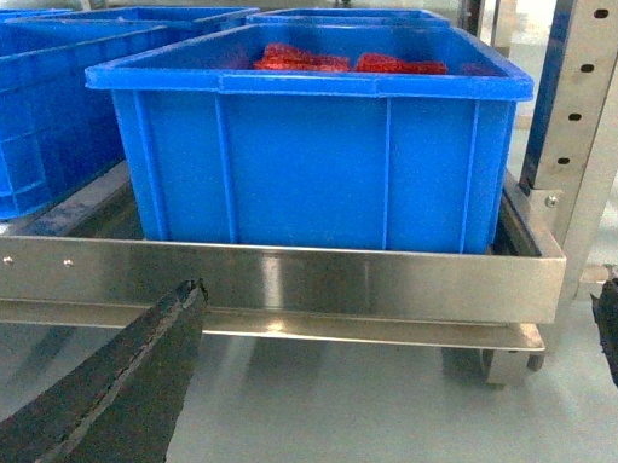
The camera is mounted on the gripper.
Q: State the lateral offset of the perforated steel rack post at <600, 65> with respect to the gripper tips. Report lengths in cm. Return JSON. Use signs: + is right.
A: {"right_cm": 21.8}
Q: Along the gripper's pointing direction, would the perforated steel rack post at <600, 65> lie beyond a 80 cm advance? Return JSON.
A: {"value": false}
